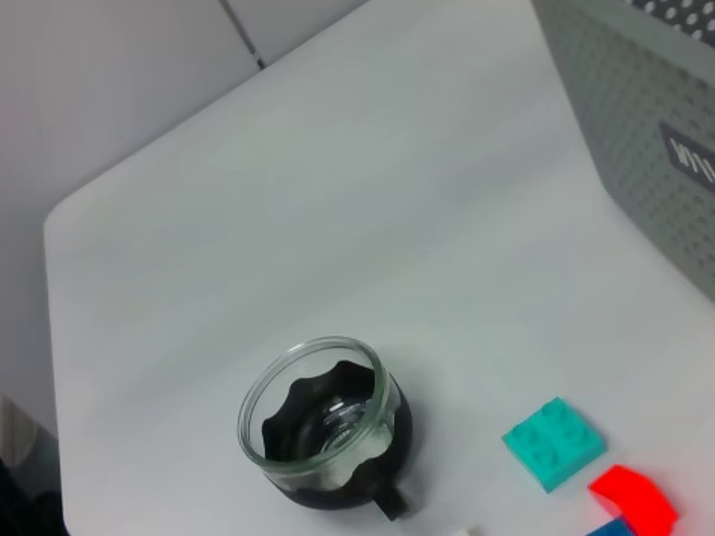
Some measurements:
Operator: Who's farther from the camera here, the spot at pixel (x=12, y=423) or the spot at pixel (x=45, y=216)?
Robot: The spot at pixel (x=12, y=423)
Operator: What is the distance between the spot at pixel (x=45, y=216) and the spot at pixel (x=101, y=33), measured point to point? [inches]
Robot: Roughly 6.9 inches
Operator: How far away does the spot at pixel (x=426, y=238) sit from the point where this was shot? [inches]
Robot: Roughly 21.1 inches
